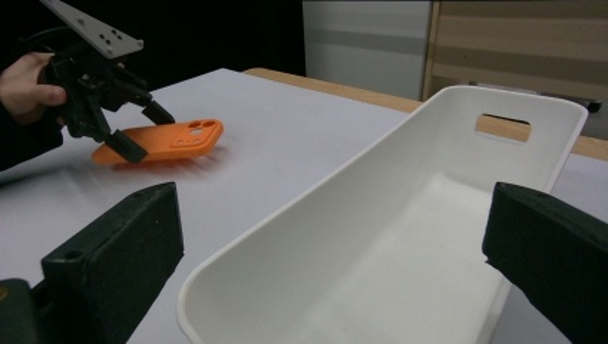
Is it point 124,280 or point 572,79 that's closer to the camera?
point 124,280

Tell me how far into the scene point 400,141 sits, measured from the camera. Report lengths in millimeters.
226

From the camera's point of view, how much farther is point 386,23 than point 372,185 in millimeters?
1211

From this vantage point, how far off is point 268,174 in millimeters?
351

Point 277,99 — depth in millimeters?
542

